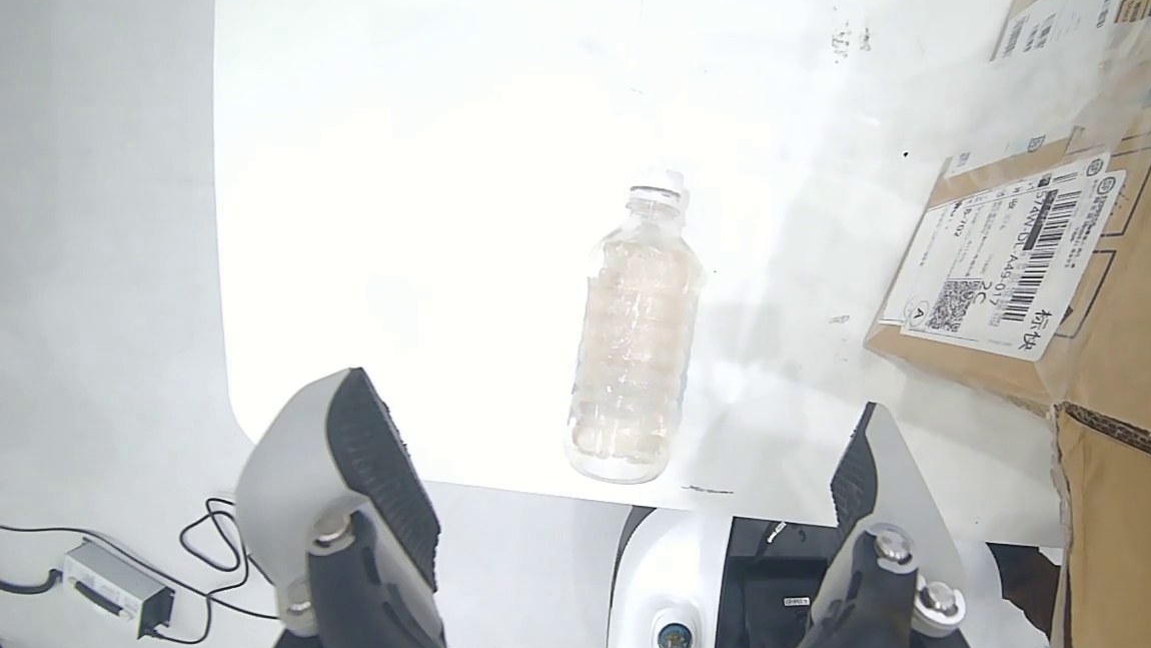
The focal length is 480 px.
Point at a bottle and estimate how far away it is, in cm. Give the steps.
Location: (643, 274)
Edges: (585, 318), (692, 333)
Apparent span = √((692 − 585)² + (333 − 318)²) = 108 px
Actual span ≈ 6.3 cm
Distance from the camera = focal length × actual span / apparent span = 480 × 6.3 / 108 = 28.0 cm
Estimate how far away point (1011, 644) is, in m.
1.063
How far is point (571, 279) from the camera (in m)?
0.317
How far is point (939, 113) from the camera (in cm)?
28.3
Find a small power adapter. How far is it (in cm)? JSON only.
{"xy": [117, 587], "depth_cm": 105.1}
